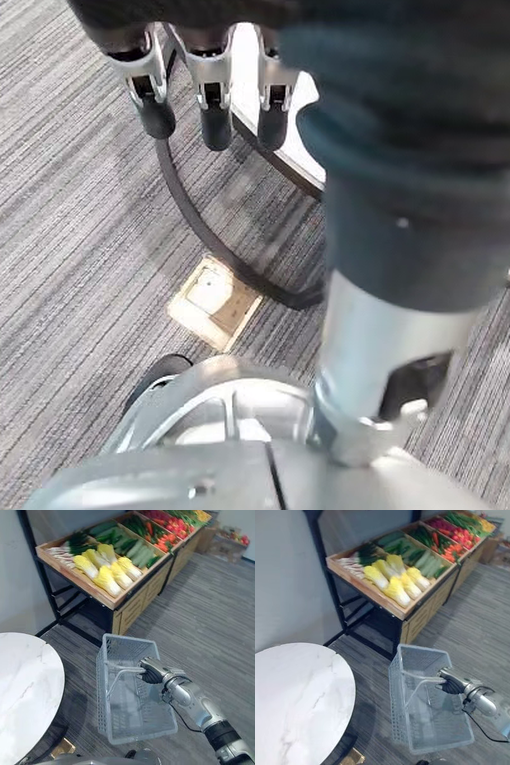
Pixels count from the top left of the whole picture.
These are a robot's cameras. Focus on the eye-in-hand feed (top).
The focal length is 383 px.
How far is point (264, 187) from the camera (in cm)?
66.2
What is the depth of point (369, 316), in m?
0.08
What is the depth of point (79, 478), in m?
0.12
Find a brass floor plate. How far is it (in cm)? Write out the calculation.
Location: (213, 297)
Edges: (185, 281), (242, 326)
Size in pixels = √((242 - 185)² + (326 - 281)²) = 73 px
Real size ≈ 11.3 cm
Depth = focal length · real size / size in pixels = 383 · 11.3 / 73 = 59.3 cm
